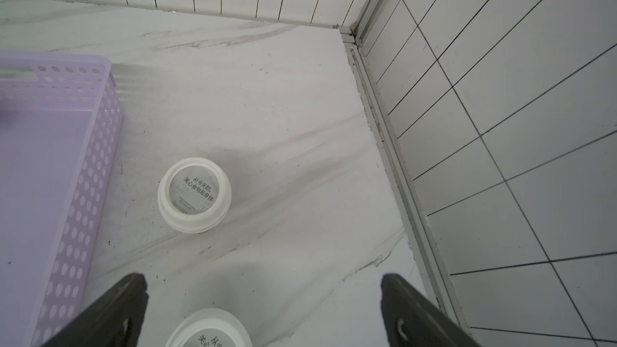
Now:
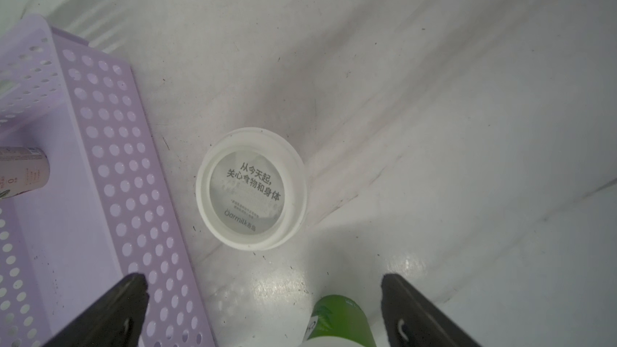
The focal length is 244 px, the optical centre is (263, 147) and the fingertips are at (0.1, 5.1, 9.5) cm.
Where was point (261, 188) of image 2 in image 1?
[202, 193]
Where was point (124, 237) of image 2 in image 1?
[70, 217]
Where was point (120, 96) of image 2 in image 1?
[112, 124]
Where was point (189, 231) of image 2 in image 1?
[102, 245]
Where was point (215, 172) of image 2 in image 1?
[177, 175]
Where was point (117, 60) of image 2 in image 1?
[121, 107]
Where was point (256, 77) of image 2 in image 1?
[208, 154]
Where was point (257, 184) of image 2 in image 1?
[200, 190]
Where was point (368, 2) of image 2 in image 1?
[276, 144]
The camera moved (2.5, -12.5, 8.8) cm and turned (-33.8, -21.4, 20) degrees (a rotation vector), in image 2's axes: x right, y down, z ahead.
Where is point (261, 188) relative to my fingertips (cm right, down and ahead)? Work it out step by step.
In image 1: (202, 193)
Lens distortion: small
Corrected for the turn = (202, 193) rotated by (33.8, 21.4, -20) degrees = (288, 47)
Disparity in y = 47 - 188 = -141 px
Pixels from centre = 47 - 147 = -100 px
Depth = (focal length × move down - pixels from centre × move ahead) / disparity = (244 × (-12.5) - (-100) × 8.8) / (-141) = (-3050 - (-880)) / (-141) = -2170 / (-141) = 15.4 cm
Right of the camera ≈ -0.2 cm
Down from the camera ≈ 2.4 cm
Offset = (right, down, depth) - fingertips = (-0.2, 2.4, 15.4) - (0.1, 5.1, 9.5) = (-0.3, -2.7, 5.9) cm
Would closing now pinch that exact spot? no
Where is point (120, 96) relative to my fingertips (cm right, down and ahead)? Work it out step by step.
In image 1: (112, 124)
Lens distortion: small
Corrected for the turn = (112, 124) rotated by (33.8, 21.4, -20) degrees = (179, 15)
Disparity in y = 15 - 96 = -81 px
Pixels from centre = 15 - 147 = -132 px
Depth = (focal length × move down - pixels from centre × move ahead) / disparity = (244 × (-12.5) - (-132) × 8.8) / (-81) = (-3050 - (-1161.6)) / (-81) = -1888.4 / (-81) = 23.3 cm
Right of the camera ≈ -13.6 cm
Down from the camera ≈ -4.6 cm
Offset = (right, down, depth) - fingertips = (-13.6, -4.6, 23.3) - (0.1, 5.1, 9.5) = (-13.7, -9.7, 13.8) cm
Would closing now pinch that exact spot? no
